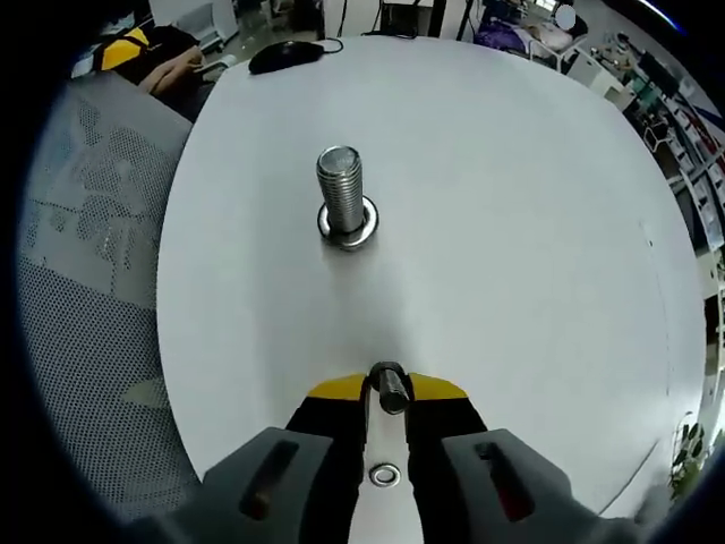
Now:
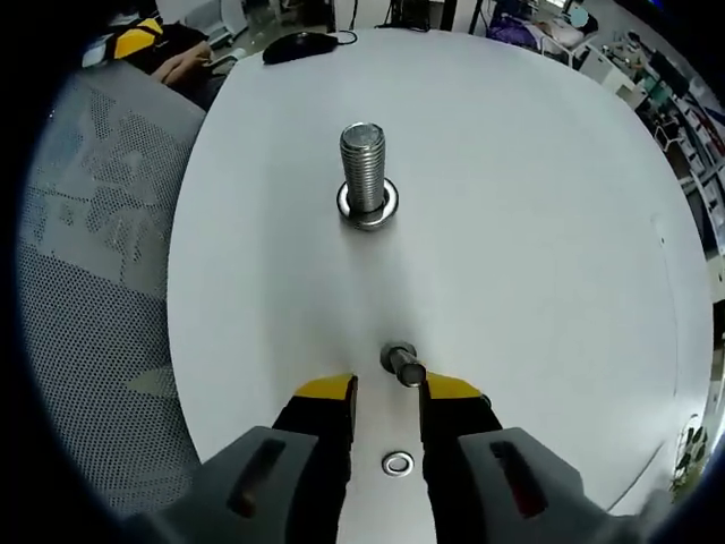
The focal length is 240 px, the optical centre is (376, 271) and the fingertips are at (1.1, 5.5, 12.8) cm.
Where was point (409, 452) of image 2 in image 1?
[396, 464]
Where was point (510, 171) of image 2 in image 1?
[496, 182]
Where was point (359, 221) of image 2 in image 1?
[340, 241]
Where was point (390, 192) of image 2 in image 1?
[370, 210]
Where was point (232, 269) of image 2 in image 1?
[219, 284]
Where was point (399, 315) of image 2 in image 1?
[383, 332]
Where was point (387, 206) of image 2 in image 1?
[367, 226]
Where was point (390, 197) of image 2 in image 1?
[370, 216]
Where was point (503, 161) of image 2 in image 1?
[489, 172]
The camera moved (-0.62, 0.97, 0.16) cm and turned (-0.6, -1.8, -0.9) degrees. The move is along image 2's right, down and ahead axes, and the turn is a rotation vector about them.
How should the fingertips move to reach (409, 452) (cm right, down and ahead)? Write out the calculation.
Same point in image 1: (396, 464)
Lens distortion: too large to triangulate
Estimated depth ≈ 11.3 cm
Right of the camera ≈ 2.0 cm
Down from the camera ≈ 10.8 cm
From the fingertips = (right, down, depth) − fingertips = (2.0, 10.8, 11.3) − (1.1, 5.5, 12.8) = (0.9, 5.3, -1.5) cm
Between the fingers? no
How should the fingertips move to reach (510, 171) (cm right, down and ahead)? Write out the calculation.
Same point in image 1: (496, 182)
Lens distortion: too large to triangulate
Estimated depth ≈ 16.5 cm
Right of the camera ≈ 11.1 cm
Down from the camera ≈ -8.3 cm
From the fingertips = (right, down, depth) − fingertips = (11.1, -8.3, 16.5) − (1.1, 5.5, 12.8) = (10.0, -13.8, 3.7) cm
Between the fingers? no
